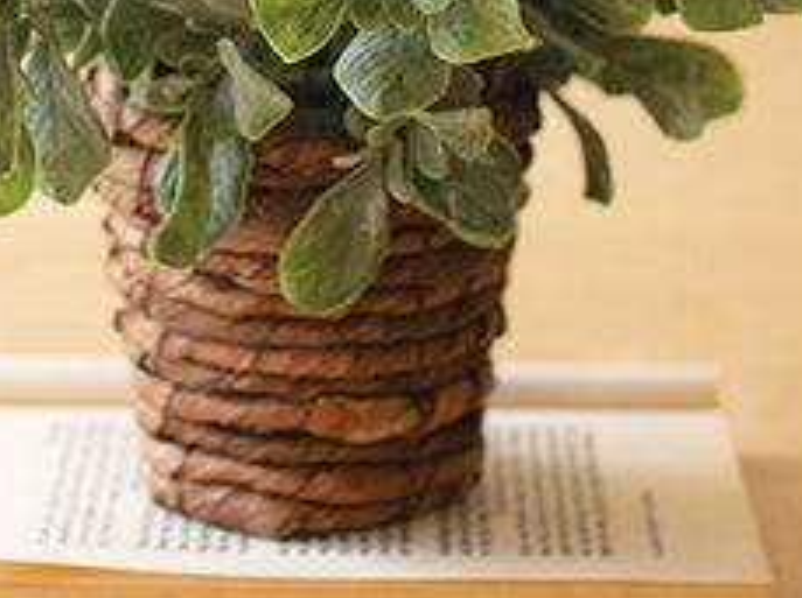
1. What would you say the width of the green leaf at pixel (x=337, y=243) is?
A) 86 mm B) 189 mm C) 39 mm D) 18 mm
D) 18 mm
